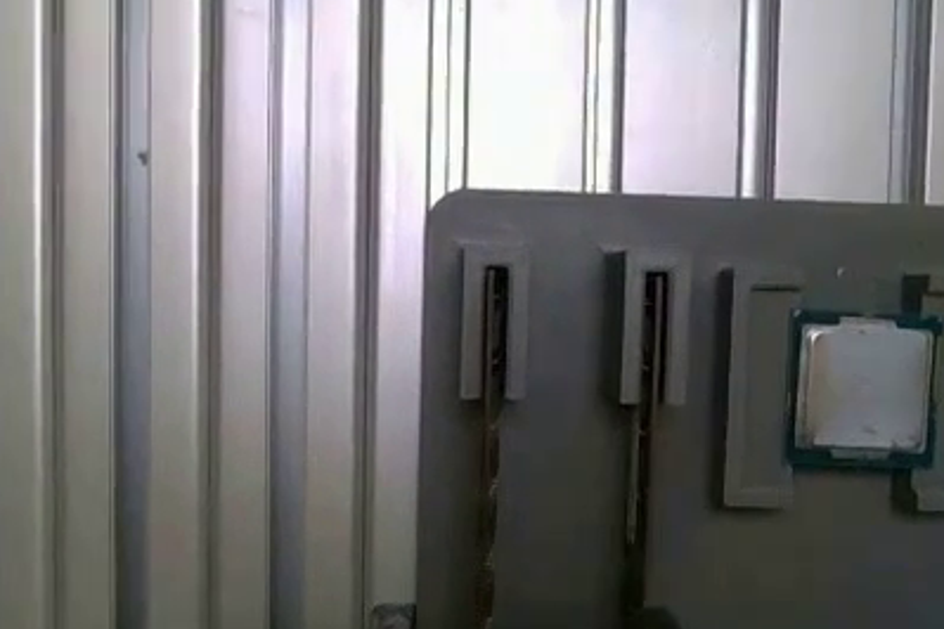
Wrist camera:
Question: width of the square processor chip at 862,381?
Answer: 33mm

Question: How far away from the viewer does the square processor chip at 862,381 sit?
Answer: 221mm

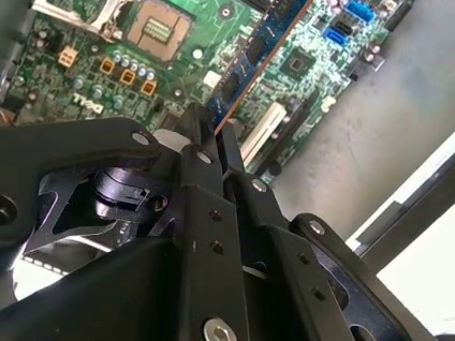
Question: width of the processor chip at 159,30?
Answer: 40mm

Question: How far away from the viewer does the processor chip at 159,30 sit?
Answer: 329mm

